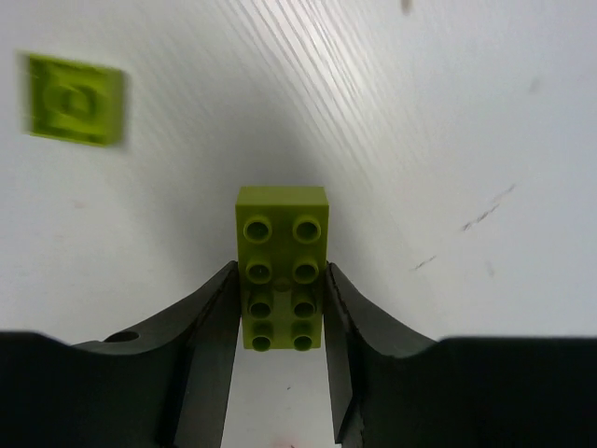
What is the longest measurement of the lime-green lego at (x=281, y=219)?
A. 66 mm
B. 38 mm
A
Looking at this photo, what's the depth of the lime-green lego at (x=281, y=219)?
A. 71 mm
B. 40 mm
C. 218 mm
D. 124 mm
D
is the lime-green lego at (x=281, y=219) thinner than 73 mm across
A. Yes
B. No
A
